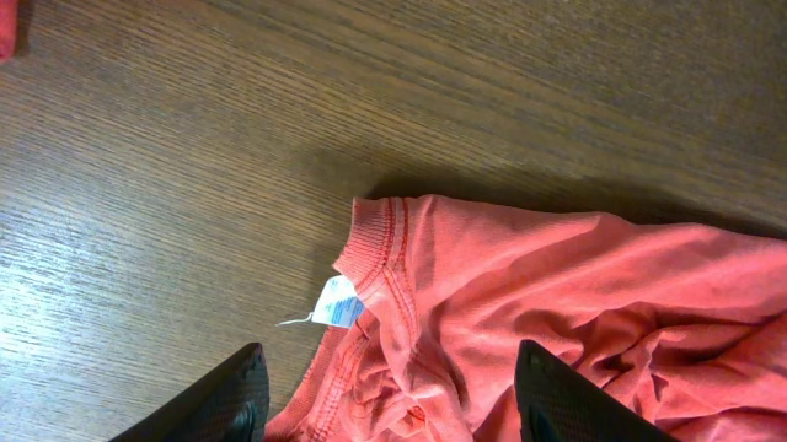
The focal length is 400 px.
Which is closer, the white label or the fabric at x=652, y=301, to the gripper fingertips?
The closer one is the white label.
